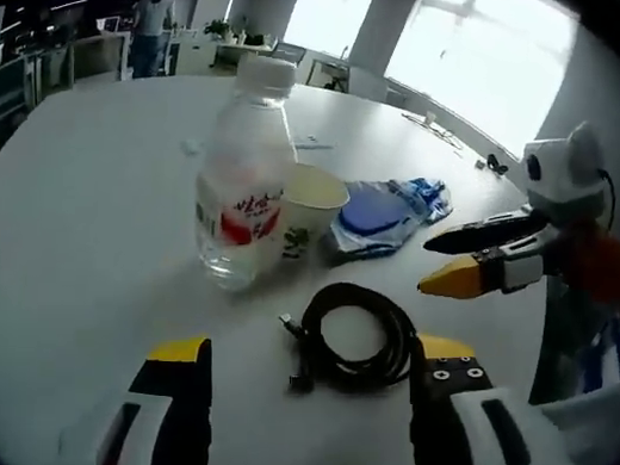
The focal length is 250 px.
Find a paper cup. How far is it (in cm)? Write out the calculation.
Pixel: (316, 196)
Edges: (287, 258), (326, 172)
Span in pixels = sqrt((326 - 287)**2 + (258 - 172)**2) = 94 px
True span ~ 8.9 cm
Depth = focal length * true span / span in pixels = 250 * 8.9 / 94 = 23.7 cm
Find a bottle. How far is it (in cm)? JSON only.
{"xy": [249, 160], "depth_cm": 12.6}
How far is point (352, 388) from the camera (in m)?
0.169
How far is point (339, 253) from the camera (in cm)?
25.5
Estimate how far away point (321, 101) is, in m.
0.813
